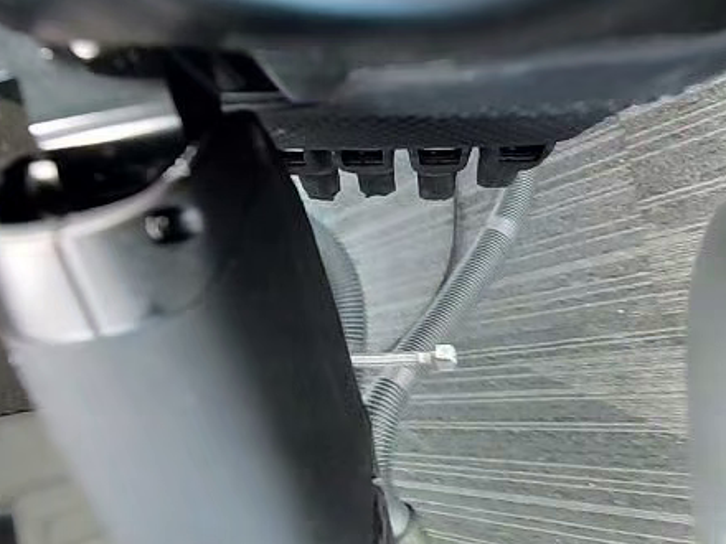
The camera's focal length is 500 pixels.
- the surface at 674,218 distance from viewpoint: 0.588 m.
- the surface at 583,241 distance from viewpoint: 0.678 m.
- the surface at 579,361 distance from viewpoint: 0.690 m.
- the surface at 469,14 distance from viewpoint: 0.046 m.
- the surface at 622,345 distance from viewpoint: 0.643 m.
